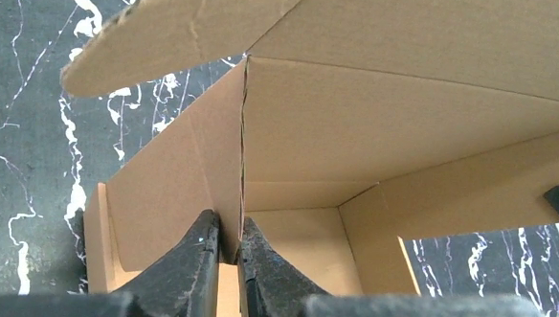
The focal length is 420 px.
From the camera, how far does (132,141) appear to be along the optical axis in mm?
339

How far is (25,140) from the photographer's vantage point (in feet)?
0.95

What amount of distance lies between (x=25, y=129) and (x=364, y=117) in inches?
9.83

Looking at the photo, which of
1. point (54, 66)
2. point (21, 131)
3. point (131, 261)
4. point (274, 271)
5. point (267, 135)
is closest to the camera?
point (274, 271)

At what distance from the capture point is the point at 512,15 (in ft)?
0.41

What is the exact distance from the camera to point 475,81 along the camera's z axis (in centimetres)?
17.1

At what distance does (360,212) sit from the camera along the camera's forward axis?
41.2 cm

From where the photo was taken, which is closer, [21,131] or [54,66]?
[21,131]

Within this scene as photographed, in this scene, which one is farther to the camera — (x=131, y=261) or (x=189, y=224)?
(x=131, y=261)

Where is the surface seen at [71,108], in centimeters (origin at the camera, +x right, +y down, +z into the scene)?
(-16.7, -4.0, 31.8)

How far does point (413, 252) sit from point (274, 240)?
199 millimetres

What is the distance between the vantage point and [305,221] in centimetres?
40.2

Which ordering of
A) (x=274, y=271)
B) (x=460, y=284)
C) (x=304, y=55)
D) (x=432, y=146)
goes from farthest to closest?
(x=460, y=284), (x=432, y=146), (x=304, y=55), (x=274, y=271)

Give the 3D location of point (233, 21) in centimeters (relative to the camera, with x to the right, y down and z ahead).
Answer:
(-1.0, -3.0, 9.1)

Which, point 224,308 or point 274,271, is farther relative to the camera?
point 224,308

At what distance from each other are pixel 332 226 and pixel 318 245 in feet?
0.10

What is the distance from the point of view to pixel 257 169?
25.4 centimetres

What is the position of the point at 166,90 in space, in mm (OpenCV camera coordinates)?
(-105, -62, 375)

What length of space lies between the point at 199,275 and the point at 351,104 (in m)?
0.11

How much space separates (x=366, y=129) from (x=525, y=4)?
97 millimetres

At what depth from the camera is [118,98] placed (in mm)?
345

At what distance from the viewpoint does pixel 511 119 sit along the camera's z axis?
234mm

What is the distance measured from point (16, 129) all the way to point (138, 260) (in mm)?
157
